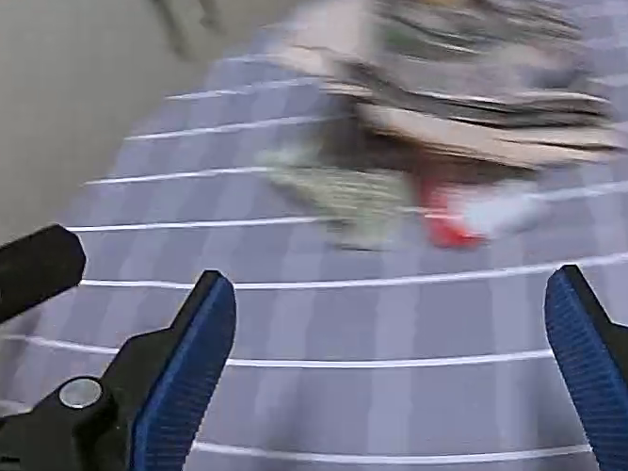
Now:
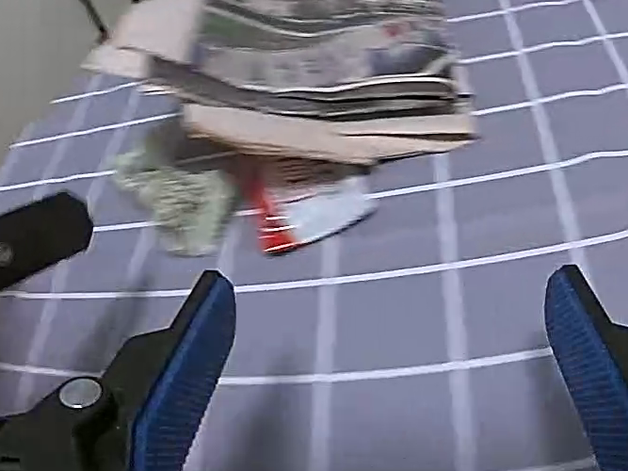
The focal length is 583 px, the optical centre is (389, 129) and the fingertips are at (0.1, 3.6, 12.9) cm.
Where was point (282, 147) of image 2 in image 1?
[464, 149]
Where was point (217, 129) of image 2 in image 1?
[406, 128]
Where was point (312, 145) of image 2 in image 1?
[487, 149]
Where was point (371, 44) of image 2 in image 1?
[526, 62]
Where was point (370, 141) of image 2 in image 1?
[534, 149]
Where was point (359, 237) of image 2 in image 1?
[530, 234]
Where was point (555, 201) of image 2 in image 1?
out of view
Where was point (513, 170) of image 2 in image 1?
out of view
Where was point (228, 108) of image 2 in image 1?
[404, 110]
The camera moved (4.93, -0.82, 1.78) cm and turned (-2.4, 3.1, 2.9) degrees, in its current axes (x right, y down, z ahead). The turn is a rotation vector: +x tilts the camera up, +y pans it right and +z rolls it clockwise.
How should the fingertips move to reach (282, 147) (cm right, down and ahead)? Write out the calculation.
Match in image 1: (464, 149)
Lens distortion: small
Without the rotation = (464, 149) rotated by (2.4, -3.1, -2.9) degrees = (432, 122)
Disparity in x = 432 - 282 = 150 px
Pixels from centre = 432 - 389 = 43 px
Depth = (focal length × move right - pixels from centre × move ahead) / disparity = (583 × 4.93 - 43 × 1.78) / 150 = (2874.19 - 76.54) / 150 = 2797.65 / 150 = 18.7 cm
Right of the camera = (x - centre x) × depth / focal length = (282 - 389) × 18.7 / 583 = -3.4 cm
Down from the camera = (y - centre y) × depth / focal length = (147 - 129) × 18.7 / 583 = 0.6 cm
Offset = (right, down, depth) - fingertips = (-3.4, 0.6, 18.7) - (0.1, 3.6, 12.9) = (-3.5, -3.0, 5.8) cm
Between the fingers? no
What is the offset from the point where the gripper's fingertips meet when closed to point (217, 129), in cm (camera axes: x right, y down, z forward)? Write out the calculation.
Match in image 1: (406, 128)
Lens distortion: small
Without the rotation = (406, 128) rotated by (2.4, -3.1, -2.9) degrees = (374, 104)
Disparity in x = 374 - 217 = 157 px
Pixels from centre = 374 - 389 = -15 px
Depth = (focal length × move right - pixels from centre × move ahead) / disparity = (583 × 4.93 - (-15) × 1.78) / 157 = (2874.19 - (-26.7)) / 157 = 2900.89 / 157 = 18.5 cm
Right of the camera = (x - centre x) × depth / focal length = (217 - 389) × 18.5 / 583 = -5.5 cm
Down from the camera = (y - centre y) × depth / focal length = (129 - 129) × 18.5 / 583 = 0.0 cm
Offset = (right, down, depth) - fingertips = (-5.5, 0.0, 18.5) - (0.1, 3.6, 12.9) = (-5.6, -3.6, 5.6) cm
Between the fingers? no
